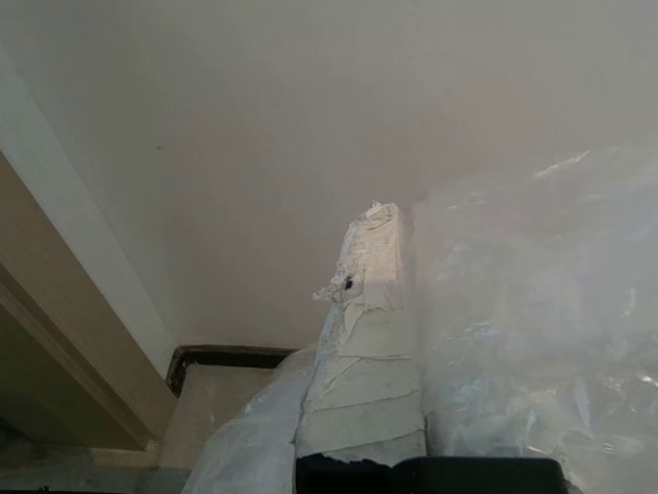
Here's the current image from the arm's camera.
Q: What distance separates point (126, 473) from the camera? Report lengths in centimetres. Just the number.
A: 73.9
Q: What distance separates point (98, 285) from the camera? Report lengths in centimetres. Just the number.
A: 60.6
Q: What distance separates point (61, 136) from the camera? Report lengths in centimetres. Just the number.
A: 52.9
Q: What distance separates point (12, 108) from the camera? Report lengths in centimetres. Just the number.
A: 47.3
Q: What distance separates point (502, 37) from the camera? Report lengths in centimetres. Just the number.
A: 40.7
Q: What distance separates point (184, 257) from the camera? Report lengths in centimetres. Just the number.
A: 66.9
